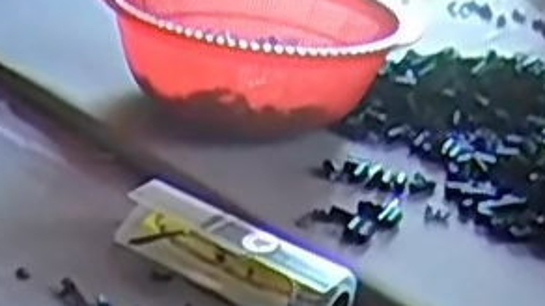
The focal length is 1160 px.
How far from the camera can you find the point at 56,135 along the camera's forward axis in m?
0.894

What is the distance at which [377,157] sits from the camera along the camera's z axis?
2.954ft

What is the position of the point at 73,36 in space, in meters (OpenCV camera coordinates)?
(-0.180, -0.106, 1.044)

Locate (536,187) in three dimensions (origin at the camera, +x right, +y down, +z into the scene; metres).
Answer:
(0.184, 0.024, 0.821)

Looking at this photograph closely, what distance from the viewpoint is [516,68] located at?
104.6 centimetres

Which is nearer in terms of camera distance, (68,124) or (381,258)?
(381,258)

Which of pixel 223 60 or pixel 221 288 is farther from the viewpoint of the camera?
pixel 223 60

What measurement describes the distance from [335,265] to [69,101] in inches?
13.39

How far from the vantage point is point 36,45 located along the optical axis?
3.406 ft

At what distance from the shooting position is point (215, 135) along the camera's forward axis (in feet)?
2.834

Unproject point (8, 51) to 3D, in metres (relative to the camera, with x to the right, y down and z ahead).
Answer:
(-0.238, -0.092, 1.033)

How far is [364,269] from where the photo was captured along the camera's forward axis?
29.89 inches

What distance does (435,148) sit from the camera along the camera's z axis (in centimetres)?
92.8

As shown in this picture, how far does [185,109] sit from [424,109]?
0.699ft

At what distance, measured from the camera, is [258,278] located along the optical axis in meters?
0.699

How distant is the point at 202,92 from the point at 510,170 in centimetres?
23.3

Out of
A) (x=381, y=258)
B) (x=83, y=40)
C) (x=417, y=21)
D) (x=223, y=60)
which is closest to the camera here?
(x=381, y=258)

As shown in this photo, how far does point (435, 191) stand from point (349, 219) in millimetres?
97

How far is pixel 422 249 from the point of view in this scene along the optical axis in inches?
31.04

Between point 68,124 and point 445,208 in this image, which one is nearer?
point 445,208

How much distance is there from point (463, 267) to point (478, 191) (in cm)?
9.3

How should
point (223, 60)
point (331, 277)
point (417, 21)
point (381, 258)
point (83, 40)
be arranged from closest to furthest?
point (331, 277)
point (381, 258)
point (223, 60)
point (83, 40)
point (417, 21)

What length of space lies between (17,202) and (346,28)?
38.0 cm
